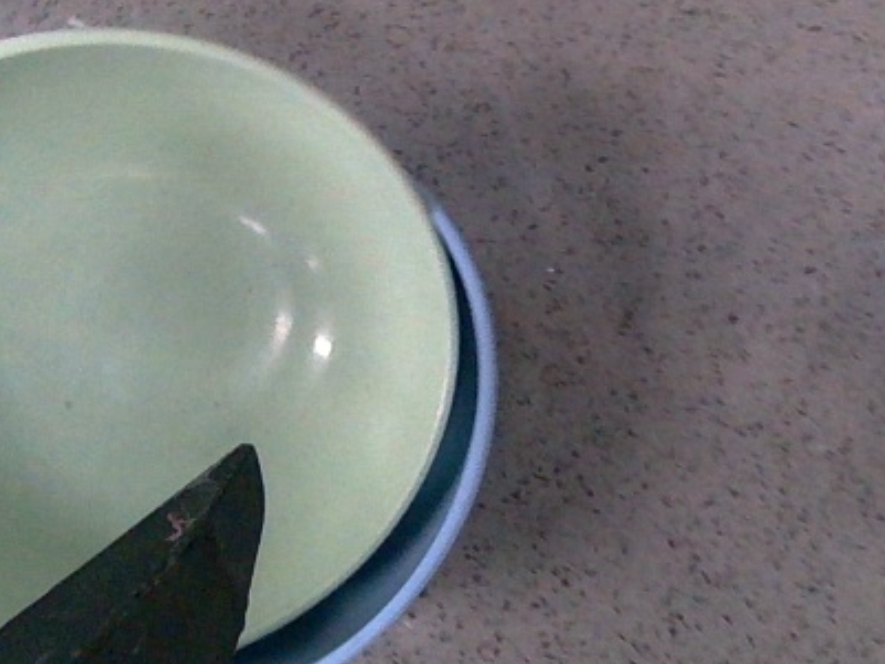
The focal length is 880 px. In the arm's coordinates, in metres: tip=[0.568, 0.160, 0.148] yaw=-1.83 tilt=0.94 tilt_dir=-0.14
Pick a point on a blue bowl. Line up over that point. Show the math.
Blue bowl: pixel (310, 647)
Spot straight below the gripper: (640, 571)
Offset right in the image ≈ -0.066 m
Offset up in the image ≈ -0.020 m
Image right, in the arm's axes = (cos(yaw), sin(yaw)) = (cos(-1.83), sin(-1.83)) = (-0.256, -0.967)
Image up, in the arm's axes = (-sin(yaw), cos(yaw)) = (0.967, -0.256)
Move = offset right · image right + offset up · image up = -0.066 · (-0.256, -0.967) + (-0.020) · (0.967, -0.256) = (-0.002, 0.069) m
New position = tip + move = (0.568, 0.160) + (-0.002, 0.069) = (0.566, 0.229) m
Length of the move = √((-0.002)² + 0.069²) = 0.069 m
Already lined up (within 0.02 m)? 0.069 ≥ 0.02, so no
